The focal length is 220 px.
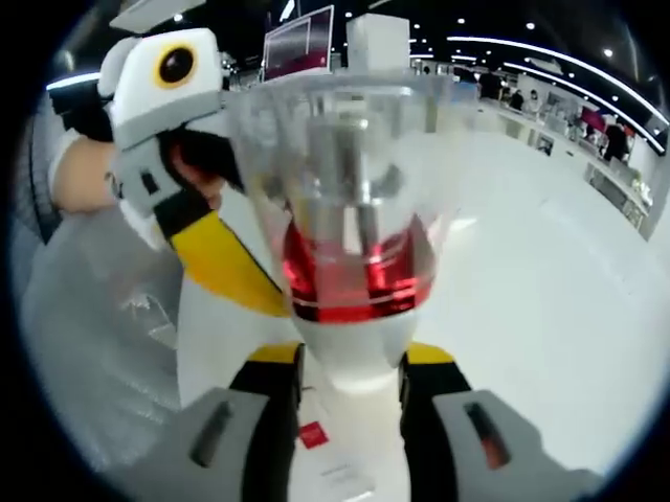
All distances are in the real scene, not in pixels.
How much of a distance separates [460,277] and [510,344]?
8.5 cm

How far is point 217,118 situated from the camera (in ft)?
0.35

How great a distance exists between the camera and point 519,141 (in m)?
0.66

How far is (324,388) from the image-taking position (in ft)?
0.43

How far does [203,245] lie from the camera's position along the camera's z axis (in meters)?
0.06

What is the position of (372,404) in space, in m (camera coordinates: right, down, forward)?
(0.017, 0.109, 0.121)

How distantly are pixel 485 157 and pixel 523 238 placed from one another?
12.81 inches

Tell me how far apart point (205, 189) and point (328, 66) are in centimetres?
57.1

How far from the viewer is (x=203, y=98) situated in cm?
9.0

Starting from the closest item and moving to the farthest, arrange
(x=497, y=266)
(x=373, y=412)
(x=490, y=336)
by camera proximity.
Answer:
(x=373, y=412) → (x=490, y=336) → (x=497, y=266)

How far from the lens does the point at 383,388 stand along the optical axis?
12.9cm

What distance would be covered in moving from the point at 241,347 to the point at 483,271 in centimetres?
24.1

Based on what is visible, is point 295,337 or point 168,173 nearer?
point 168,173

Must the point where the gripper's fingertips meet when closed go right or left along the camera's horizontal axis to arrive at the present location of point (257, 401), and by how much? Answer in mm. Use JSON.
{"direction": "left", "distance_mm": 42}

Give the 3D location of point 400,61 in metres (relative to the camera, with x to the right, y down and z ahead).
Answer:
(1.052, -3.655, 3.092)

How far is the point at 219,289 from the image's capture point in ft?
0.20

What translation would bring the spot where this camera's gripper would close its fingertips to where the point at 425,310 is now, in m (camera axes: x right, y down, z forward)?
(0.055, -0.001, 0.045)

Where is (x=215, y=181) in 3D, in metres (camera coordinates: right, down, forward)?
(-0.092, -0.045, 0.128)

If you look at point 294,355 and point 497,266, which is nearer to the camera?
point 294,355

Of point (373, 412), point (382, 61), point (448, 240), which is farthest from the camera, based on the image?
point (382, 61)

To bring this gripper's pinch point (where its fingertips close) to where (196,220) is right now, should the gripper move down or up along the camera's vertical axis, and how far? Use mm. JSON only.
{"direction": "up", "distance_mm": 65}

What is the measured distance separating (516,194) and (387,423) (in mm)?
416

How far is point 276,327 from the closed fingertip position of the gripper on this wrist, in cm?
8.2

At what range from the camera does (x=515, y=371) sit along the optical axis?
117 mm

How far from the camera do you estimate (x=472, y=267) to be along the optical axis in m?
0.20

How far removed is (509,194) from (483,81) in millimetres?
5103

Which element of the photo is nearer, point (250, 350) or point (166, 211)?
point (166, 211)
